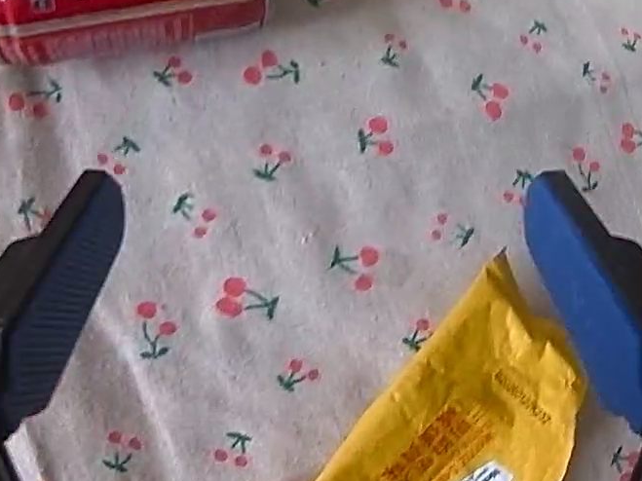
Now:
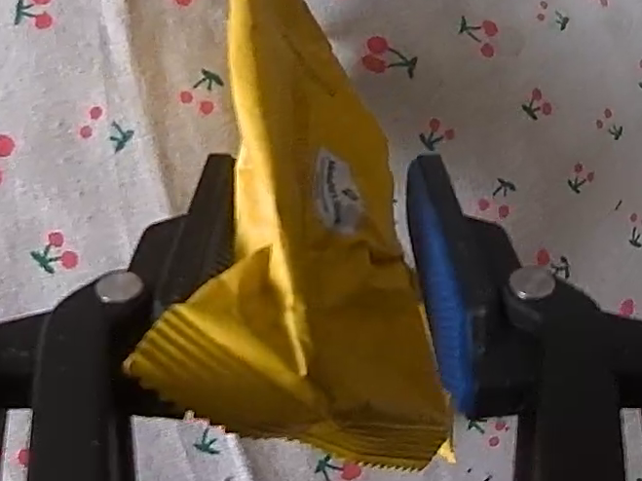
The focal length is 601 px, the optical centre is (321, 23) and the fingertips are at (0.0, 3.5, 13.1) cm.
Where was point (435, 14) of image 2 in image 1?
[304, 246]
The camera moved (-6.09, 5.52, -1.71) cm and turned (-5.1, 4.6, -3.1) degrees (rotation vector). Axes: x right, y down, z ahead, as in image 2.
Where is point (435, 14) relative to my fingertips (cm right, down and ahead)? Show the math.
In image 1: (304, 246)
Lens distortion: small
Without the rotation = (304, 246) rotated by (5.1, -4.6, 3.1) degrees = (246, 186)
Shift in x = 246 − 435 = -189 px
Pixels from centre = 246 − 321 = -75 px
Depth = (focal length × move right − pixels from centre × move ahead) / shift = (601 × (-6.09) − (-75) × (-1.71)) / (-189) = (-3660.09 − 128.25) / (-189) = -3788.34 / (-189) = 20.0 cm
Right of the camera = (x − centre x) × depth / focal length = (435 − 321) × 20.0 / 601 = 3.8 cm
Down from the camera = (y − centre y) × depth / focal length = (14 − 23) × 20.0 / 601 = -0.3 cm
From the fingertips = (right, down, depth) − fingertips = (3.8, -0.3, 20.0) − (0.0, 3.5, 13.1) = (3.8, -3.8, 6.9) cm
Between the fingers? no
